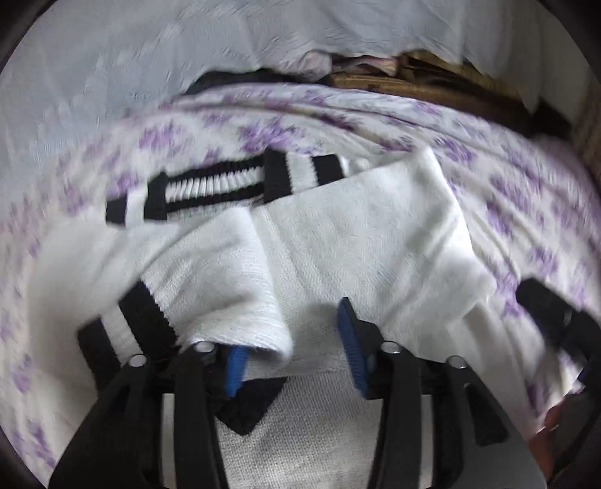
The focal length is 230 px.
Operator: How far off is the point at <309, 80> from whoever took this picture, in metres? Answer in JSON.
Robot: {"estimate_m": 0.40}
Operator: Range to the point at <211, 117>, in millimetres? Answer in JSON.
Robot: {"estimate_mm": 271}
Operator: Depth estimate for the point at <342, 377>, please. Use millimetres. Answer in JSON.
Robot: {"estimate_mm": 99}
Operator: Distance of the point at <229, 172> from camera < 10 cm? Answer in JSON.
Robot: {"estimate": false}
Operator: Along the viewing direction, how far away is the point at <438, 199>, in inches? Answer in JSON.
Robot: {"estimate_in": 6}
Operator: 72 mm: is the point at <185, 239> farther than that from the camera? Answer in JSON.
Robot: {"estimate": true}
